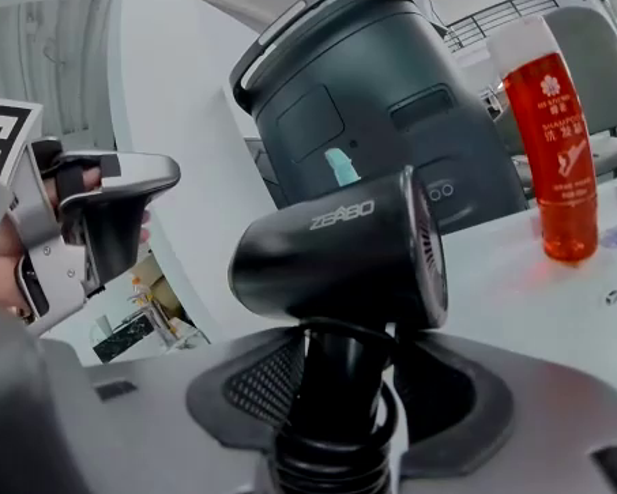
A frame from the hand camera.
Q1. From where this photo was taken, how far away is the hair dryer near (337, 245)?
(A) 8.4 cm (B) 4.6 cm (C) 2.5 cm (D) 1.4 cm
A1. (A) 8.4 cm

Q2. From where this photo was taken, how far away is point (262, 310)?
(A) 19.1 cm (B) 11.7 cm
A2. (B) 11.7 cm

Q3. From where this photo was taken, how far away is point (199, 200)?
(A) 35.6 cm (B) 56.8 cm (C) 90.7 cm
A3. (A) 35.6 cm

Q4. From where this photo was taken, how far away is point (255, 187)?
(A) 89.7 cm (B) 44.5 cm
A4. (B) 44.5 cm

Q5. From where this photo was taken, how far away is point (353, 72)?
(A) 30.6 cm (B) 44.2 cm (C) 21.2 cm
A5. (A) 30.6 cm

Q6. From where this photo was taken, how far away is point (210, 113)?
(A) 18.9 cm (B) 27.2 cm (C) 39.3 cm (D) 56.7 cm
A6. (C) 39.3 cm

